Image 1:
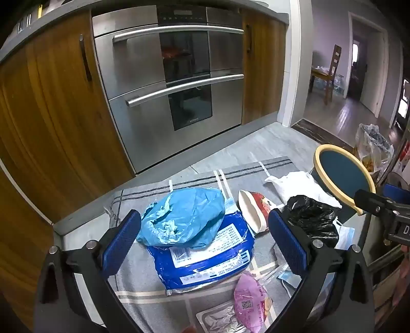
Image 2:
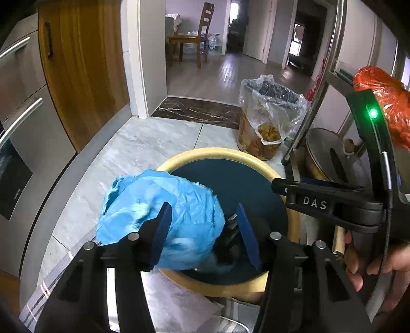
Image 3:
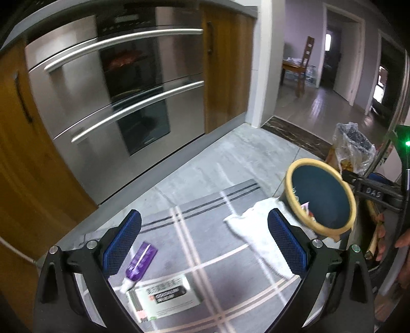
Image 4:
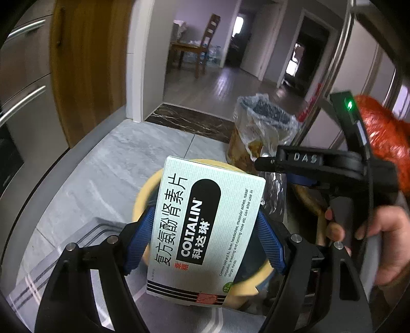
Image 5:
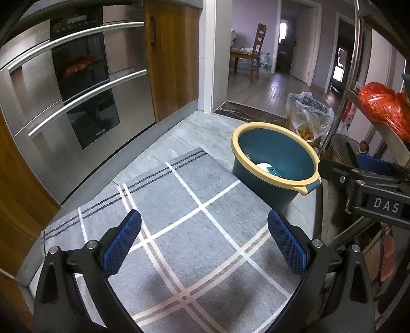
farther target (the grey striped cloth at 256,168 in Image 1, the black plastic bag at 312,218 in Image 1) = the grey striped cloth
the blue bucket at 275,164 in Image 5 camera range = 0.530m
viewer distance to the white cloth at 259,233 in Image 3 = 0.309m
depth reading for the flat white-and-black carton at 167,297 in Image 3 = 0.212m
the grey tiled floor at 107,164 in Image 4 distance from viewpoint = 0.592m
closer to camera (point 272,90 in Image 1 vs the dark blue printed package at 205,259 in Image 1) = the dark blue printed package at 205,259 in Image 1
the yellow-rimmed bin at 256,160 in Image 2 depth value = 0.302m
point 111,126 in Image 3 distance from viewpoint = 0.415m
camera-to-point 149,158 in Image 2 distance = 0.640m
